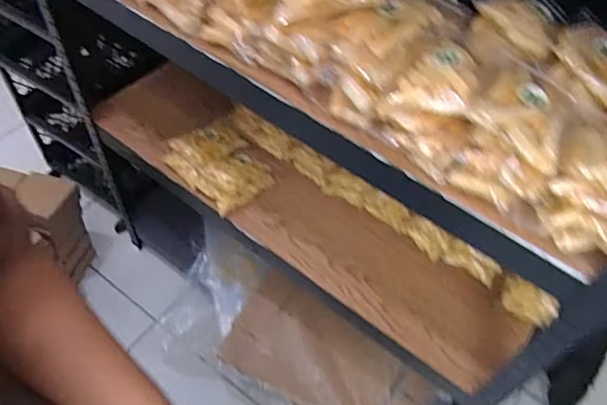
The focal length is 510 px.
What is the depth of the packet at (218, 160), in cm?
92.2
